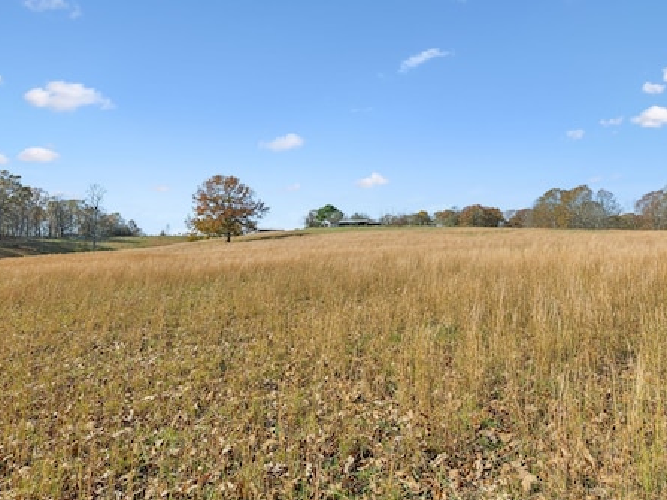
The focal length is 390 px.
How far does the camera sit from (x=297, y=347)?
8.08 metres

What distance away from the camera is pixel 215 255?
76.1 ft

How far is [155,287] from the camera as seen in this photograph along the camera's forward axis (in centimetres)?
1433

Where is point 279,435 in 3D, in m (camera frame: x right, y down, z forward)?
(-0.69, 2.44, 5.20)

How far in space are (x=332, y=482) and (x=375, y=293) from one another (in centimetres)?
734

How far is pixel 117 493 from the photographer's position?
175 inches

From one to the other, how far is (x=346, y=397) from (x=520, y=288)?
6076 millimetres

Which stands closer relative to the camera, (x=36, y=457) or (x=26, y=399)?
(x=36, y=457)

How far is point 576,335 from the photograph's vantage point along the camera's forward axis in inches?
268

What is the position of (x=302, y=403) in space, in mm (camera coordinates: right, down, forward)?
(-458, 2332, 5956)

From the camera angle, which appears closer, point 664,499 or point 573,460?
point 664,499

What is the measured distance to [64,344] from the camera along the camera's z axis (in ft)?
30.8

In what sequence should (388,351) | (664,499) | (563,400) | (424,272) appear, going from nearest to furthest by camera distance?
(664,499)
(563,400)
(388,351)
(424,272)

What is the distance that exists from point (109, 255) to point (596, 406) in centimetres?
2747

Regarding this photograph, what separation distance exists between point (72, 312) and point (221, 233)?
150 ft

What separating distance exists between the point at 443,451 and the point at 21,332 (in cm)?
1093

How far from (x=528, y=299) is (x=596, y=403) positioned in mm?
4253

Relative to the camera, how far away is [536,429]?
469 centimetres

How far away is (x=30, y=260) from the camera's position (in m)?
26.8

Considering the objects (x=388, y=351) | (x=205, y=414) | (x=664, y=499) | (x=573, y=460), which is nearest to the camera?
(x=664, y=499)

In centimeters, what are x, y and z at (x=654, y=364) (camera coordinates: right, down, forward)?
(477, 171, 563)

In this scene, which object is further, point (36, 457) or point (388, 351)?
point (388, 351)

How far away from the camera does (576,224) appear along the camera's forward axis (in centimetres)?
7088
